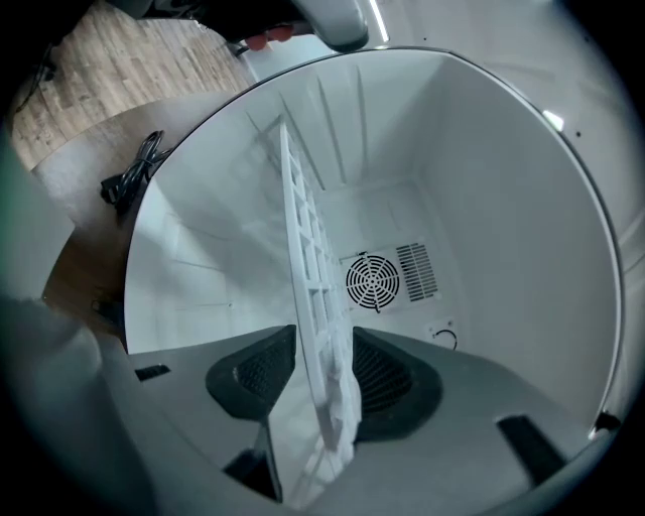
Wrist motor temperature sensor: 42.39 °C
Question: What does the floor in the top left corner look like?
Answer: It is light brown with a wood-plank pattern.

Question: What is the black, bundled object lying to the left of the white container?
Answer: It is a coiled black cable.

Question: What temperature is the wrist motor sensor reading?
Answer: 42.39 °C

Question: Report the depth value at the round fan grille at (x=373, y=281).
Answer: 22.5 cm

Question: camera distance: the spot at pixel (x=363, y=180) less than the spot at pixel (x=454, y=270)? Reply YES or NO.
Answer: NO

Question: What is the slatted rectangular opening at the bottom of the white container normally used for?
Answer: Letting air through

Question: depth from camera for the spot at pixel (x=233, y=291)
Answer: 26.6 cm

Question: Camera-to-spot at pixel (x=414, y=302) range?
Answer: 20.7 cm

